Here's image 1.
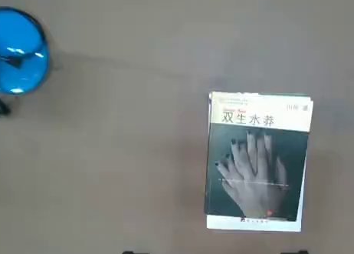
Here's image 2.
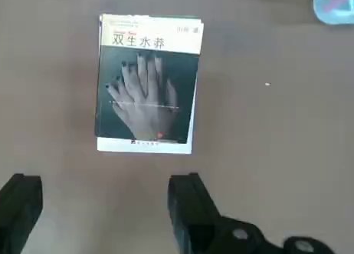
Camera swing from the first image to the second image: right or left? Right
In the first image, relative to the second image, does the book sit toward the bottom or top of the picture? Bottom
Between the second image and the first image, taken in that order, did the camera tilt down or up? Up
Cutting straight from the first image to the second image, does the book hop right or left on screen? Left
